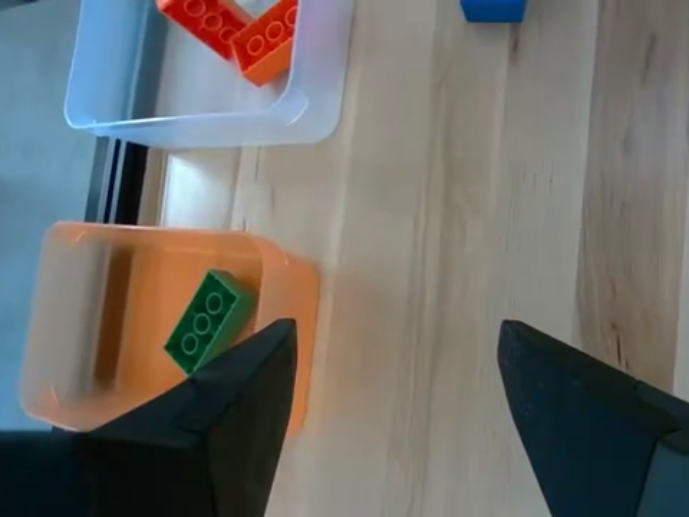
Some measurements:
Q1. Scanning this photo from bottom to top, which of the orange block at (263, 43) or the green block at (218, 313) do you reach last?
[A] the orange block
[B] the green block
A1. A

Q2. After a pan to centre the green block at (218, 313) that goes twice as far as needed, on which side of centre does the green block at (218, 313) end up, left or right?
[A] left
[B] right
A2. B

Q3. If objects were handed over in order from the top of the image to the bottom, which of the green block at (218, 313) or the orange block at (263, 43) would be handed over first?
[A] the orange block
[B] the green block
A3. A

